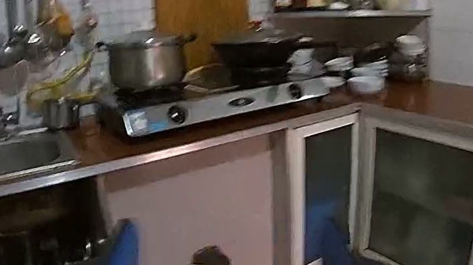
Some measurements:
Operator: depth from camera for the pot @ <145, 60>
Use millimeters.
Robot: about 1162 mm
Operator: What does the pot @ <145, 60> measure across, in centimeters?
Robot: about 23.2 cm
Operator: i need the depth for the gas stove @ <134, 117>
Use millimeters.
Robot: about 1043 mm
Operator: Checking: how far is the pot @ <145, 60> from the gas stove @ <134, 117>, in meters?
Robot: about 0.202 m
